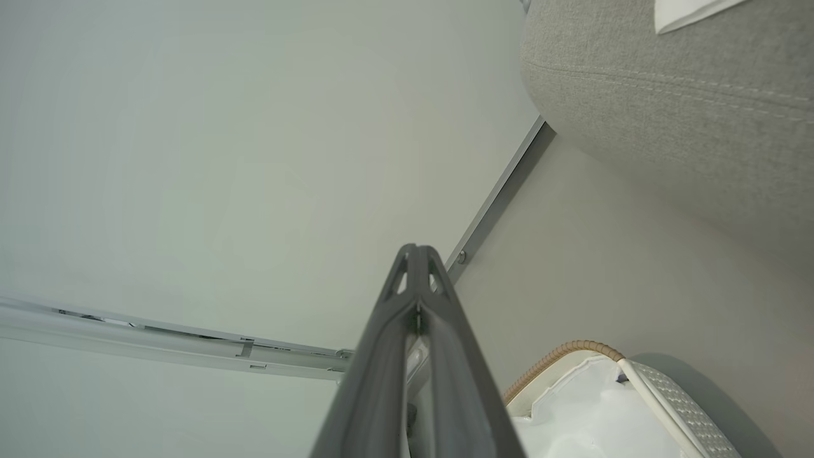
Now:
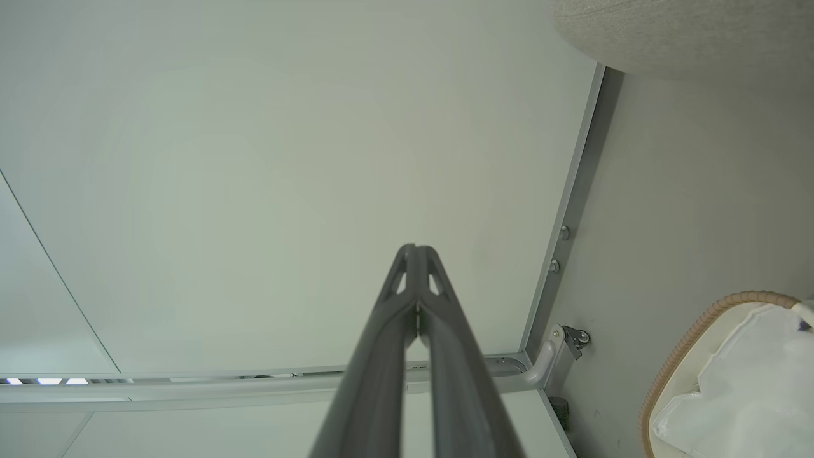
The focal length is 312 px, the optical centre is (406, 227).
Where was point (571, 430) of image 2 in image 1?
[412, 436]
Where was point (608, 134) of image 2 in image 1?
[523, 184]
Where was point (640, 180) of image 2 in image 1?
[535, 231]
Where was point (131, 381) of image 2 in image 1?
out of view
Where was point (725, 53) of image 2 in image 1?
[641, 144]
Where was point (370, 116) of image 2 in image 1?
[322, 79]
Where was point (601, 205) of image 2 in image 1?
[499, 242]
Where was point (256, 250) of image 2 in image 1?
[138, 172]
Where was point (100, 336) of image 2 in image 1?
out of view
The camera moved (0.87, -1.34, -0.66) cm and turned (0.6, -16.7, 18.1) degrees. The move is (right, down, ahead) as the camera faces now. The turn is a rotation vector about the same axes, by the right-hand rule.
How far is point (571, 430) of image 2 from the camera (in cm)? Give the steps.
Match in image 1: (412, 436)
Lens distortion: small
Corrected for the turn = (412, 436) rotated by (-0.6, 16.7, -18.1) degrees = (578, 430)
Disparity in x = 578 - 571 = 7 px, too small to triangulate
Depth by eye ~ 79.2 cm
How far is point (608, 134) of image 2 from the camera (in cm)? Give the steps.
Match in image 1: (523, 184)
Lens distortion: small
Corrected for the turn = (523, 184) rotated by (-0.6, 16.7, -18.1) degrees = (617, 125)
Disparity in x = 617 - 608 = 9 px, too small to triangulate
Depth by eye ~ 65.5 cm
